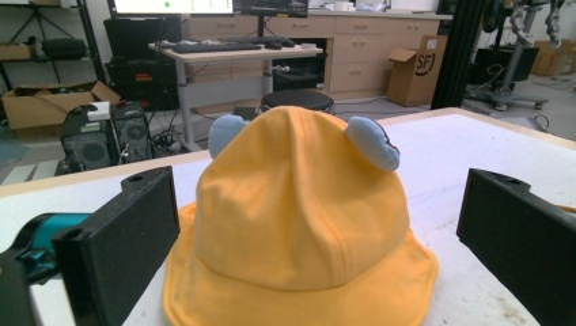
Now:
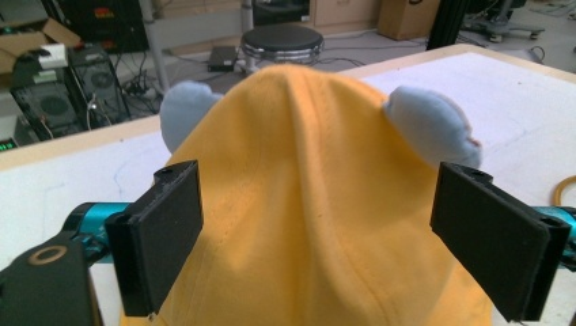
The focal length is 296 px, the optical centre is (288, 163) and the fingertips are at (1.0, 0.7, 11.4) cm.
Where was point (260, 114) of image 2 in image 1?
[271, 132]
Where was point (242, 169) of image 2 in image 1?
[258, 166]
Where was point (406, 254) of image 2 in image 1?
[359, 219]
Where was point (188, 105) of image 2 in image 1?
[228, 127]
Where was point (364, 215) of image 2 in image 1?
[334, 194]
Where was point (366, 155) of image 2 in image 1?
[335, 158]
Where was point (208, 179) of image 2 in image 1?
[237, 172]
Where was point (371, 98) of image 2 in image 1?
[338, 125]
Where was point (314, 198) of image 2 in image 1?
[300, 177]
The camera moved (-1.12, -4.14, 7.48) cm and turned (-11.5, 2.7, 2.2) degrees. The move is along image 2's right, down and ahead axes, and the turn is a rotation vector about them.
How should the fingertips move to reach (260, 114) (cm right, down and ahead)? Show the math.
Match in image 1: (271, 132)
Lens distortion: small
With the camera's turn undone = (271, 132) rotated by (11.5, -2.7, -2.2) degrees = (253, 71)
Parallax in y = 71 - 114 = -43 px
Pixels from centre = 71 - 163 = -92 px
Depth = (focal length * move down - pixels from centre * move ahead) / parallax = (296 * (-4.14) - (-92) * 7.48) / (-43) = (-1225.44 - (-688.16)) / (-43) = -537.28 / (-43) = 12.5 cm
Right of the camera = (x - centre x) * depth / focal length = (260 - 288) * 12.5 / 296 = -1.2 cm
Down from the camera = (y - centre y) * depth / focal length = (114 - 163) * 12.5 / 296 = -2.1 cm
From the fingertips = (right, down, depth) - fingertips = (-1.2, -2.1, 12.5) - (1.0, 0.7, 11.4) = (-2.2, -2.8, 1.1) cm
Would the fingertips close on that exact spot? no
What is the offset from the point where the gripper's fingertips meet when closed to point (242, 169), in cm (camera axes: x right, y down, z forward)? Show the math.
Match in image 1: (258, 166)
Lens distortion: small
With the camera's turn undone = (258, 166) rotated by (11.5, -2.7, -2.2) degrees = (242, 107)
Parallax in y = 107 - 169 = -62 px
Pixels from centre = 107 - 163 = -56 px
Depth = (focal length * move down - pixels from centre * move ahead) / parallax = (296 * (-4.14) - (-56) * 7.48) / (-62) = (-1225.44 - (-418.88)) / (-62) = -806.56 / (-62) = 13.0 cm
Right of the camera = (x - centre x) * depth / focal length = (242 - 288) * 13.0 / 296 = -2.0 cm
Down from the camera = (y - centre y) * depth / focal length = (169 - 163) * 13.0 / 296 = 0.3 cm
From the fingertips = (right, down, depth) - fingertips = (-2.0, 0.3, 13.0) - (1.0, 0.7, 11.4) = (-3.0, -0.4, 1.6) cm
Would the fingertips close on that exact spot? no
